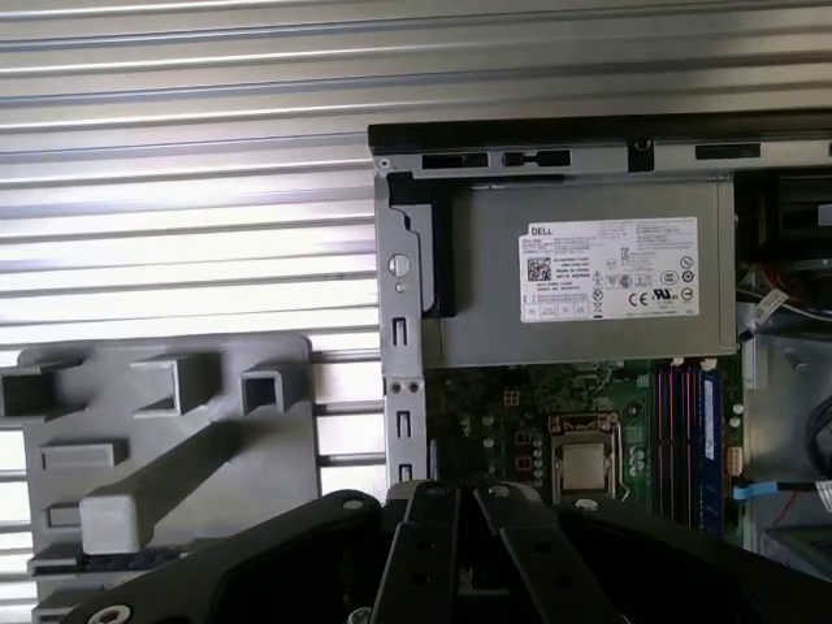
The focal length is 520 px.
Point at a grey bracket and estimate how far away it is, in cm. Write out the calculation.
Pixel: (195, 371)
Endpoints: (175, 354), (180, 415)
Apparent size = sqrt((180 - 175)^2 + (415 - 354)^2) = 61 px
True size: about 4.1 cm
Distance = focal length * true size / apparent size = 520 * 4.1 / 61 = 35.0 cm
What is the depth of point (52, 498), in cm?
38.0
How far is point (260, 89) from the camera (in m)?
0.367
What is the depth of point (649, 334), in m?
0.223
